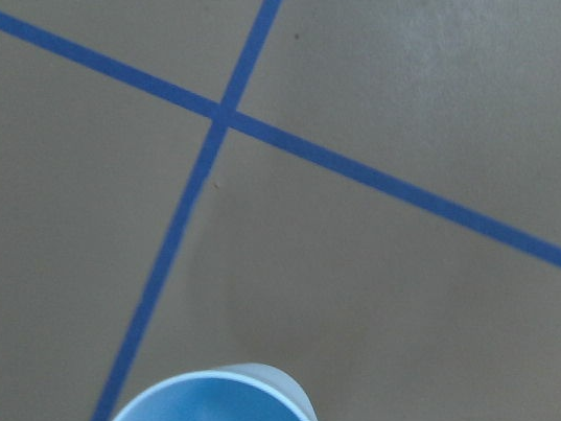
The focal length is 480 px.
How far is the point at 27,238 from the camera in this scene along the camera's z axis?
276mm

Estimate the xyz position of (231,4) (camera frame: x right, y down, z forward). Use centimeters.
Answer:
(-2.8, -11.7, 27.8)

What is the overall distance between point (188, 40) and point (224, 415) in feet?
0.664

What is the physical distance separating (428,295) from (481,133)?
0.095 metres

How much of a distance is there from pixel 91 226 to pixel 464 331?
21.7cm

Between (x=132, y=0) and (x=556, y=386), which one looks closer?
(x=556, y=386)

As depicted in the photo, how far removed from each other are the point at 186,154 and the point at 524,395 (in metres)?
0.230

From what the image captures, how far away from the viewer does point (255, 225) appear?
10.66 inches

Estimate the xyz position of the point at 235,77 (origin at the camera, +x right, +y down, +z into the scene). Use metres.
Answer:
(-0.025, -0.075, 0.276)

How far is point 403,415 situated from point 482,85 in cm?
18.8

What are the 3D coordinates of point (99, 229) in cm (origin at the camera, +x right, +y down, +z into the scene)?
(-10.3, 1.1, 27.5)

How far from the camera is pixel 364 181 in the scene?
0.883 ft

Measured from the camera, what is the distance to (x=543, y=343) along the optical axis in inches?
10.25

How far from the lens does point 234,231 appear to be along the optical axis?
0.271 metres

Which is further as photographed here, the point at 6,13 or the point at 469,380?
the point at 6,13

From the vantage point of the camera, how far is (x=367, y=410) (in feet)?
0.863

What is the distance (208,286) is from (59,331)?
0.292 feet

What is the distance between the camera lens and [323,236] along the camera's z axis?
0.269 m

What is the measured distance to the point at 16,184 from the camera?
0.909ft

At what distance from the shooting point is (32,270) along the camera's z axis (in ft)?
0.902
